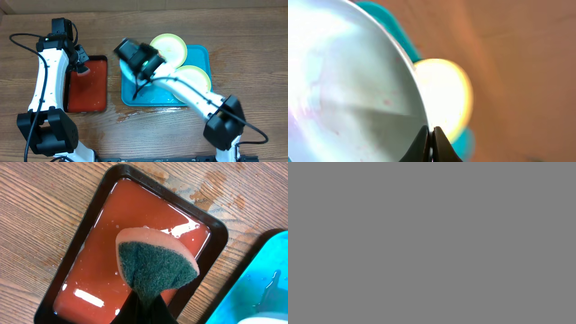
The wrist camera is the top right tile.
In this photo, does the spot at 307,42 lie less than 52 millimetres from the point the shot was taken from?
no

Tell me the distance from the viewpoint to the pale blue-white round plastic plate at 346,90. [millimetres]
123

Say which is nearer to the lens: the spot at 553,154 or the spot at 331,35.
spot at 331,35

